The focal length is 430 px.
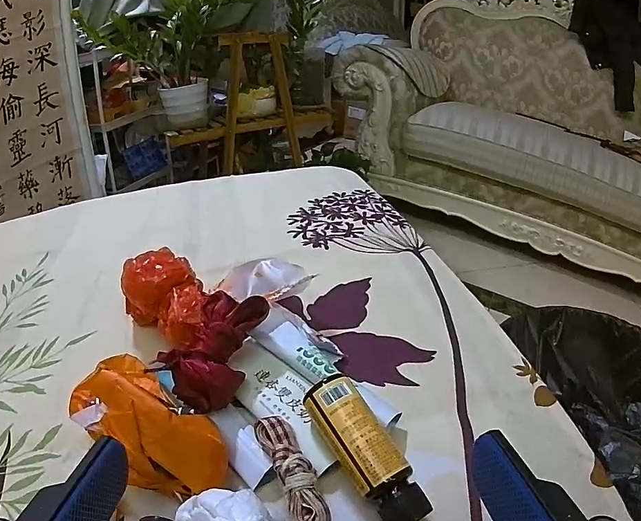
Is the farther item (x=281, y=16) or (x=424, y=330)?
(x=281, y=16)

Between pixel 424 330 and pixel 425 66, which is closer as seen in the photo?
pixel 424 330

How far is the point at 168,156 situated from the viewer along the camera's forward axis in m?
1.456

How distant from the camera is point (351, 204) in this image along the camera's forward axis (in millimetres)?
397

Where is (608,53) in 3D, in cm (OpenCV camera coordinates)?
(133.8, -102.4, 147.6)

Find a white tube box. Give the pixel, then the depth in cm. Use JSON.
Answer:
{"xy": [299, 363], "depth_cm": 20.5}

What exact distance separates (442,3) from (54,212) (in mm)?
2227

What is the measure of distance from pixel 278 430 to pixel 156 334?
0.385 feet

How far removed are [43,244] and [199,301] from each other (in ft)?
0.806

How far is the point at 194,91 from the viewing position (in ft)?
3.728

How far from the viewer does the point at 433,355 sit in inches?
9.07

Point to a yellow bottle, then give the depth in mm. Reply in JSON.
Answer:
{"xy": [365, 446], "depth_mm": 154}

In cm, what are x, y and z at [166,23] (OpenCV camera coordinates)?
(-47.2, -78.4, 115.2)

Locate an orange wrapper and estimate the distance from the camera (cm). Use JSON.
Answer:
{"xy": [154, 432], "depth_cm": 14.1}

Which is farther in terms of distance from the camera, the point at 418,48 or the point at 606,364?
the point at 418,48

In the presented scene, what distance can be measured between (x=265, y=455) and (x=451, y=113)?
158.8 cm

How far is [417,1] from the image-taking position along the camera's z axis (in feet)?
13.779

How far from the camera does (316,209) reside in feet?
1.277

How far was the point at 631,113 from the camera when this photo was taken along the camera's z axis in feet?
4.936

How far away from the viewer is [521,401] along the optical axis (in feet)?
0.662
